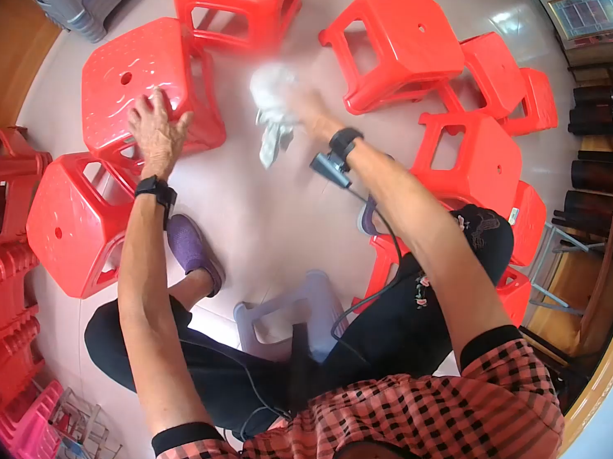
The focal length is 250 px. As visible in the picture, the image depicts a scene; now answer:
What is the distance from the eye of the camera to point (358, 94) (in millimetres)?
639

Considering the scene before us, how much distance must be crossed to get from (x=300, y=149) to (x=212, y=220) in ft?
1.058

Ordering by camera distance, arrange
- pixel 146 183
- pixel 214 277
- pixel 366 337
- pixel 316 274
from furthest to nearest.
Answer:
pixel 316 274
pixel 214 277
pixel 366 337
pixel 146 183

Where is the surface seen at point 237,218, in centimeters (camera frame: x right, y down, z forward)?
(-20.1, -3.0, 71.0)

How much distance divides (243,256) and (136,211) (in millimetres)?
468

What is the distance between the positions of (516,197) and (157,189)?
3.098 feet

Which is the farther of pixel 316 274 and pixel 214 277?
pixel 316 274

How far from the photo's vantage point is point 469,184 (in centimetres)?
52.9

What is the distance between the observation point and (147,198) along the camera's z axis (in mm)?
292

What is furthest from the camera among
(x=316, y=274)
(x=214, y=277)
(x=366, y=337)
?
(x=316, y=274)

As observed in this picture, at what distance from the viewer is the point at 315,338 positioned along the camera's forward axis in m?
0.519

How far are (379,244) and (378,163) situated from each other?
465mm

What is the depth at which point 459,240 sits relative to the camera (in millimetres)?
240

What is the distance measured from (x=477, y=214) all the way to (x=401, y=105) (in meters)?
0.569

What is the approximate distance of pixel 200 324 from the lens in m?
1.012

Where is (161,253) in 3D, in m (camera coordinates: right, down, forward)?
(-0.187, 0.034, 0.285)

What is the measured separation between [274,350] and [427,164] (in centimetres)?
65.2

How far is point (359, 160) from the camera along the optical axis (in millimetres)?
334

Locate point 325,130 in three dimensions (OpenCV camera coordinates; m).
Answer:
(0.029, -0.151, 0.362)

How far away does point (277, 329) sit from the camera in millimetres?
758

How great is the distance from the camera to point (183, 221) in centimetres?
67.1

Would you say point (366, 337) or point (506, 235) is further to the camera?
point (366, 337)
